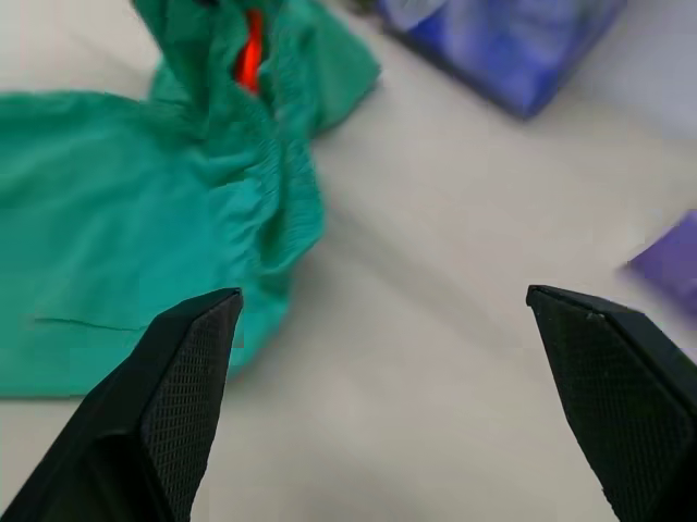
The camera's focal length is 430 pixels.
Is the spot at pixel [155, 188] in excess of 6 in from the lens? Yes.
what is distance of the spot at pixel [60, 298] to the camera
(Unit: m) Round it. Approximately 0.24 m.
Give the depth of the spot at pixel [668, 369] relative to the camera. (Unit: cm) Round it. Approximately 6 cm.
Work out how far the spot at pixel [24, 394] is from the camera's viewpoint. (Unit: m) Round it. Approximately 0.21 m.
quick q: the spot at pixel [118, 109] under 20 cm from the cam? No.
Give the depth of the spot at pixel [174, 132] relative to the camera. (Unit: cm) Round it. Approximately 33 cm.
